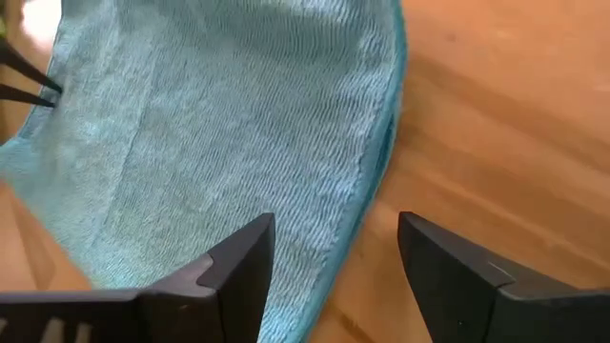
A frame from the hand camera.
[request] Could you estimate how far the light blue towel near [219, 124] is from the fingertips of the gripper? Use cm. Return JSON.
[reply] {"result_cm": 8.6}
